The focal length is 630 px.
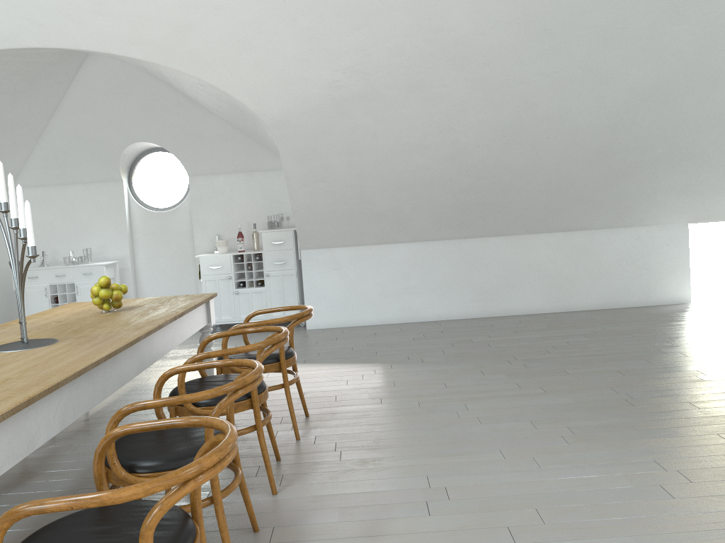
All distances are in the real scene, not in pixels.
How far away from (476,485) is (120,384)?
5.36 ft

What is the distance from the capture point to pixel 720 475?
2790 millimetres

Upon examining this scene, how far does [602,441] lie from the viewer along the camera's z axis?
10.7ft

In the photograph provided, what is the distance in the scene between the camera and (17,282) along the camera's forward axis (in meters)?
2.71

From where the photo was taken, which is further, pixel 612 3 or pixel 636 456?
pixel 612 3

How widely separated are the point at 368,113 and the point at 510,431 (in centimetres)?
297

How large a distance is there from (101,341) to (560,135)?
4452mm

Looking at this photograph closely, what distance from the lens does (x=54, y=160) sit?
7385mm

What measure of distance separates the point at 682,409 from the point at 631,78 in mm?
2828

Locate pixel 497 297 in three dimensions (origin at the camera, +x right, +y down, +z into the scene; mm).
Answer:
(1528, 506, 7109)

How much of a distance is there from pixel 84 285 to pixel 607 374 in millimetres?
5588

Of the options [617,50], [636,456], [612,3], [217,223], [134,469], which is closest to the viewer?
[134,469]

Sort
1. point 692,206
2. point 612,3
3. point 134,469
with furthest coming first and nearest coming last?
point 692,206, point 612,3, point 134,469

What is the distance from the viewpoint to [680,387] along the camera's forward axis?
4.08 m

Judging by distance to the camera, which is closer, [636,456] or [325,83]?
[636,456]

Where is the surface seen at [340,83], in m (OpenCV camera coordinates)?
(-0.18, -1.36, 5.05)

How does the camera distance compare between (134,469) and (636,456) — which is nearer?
(134,469)

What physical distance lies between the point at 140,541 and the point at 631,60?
197 inches

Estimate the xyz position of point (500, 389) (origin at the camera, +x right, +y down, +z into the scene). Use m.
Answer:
(0.94, 0.94, 4.30)

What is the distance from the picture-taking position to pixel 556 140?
5778 mm

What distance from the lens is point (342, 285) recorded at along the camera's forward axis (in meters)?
7.09

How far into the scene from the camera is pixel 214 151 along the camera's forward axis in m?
7.42

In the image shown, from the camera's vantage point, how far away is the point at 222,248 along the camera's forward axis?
24.3 feet
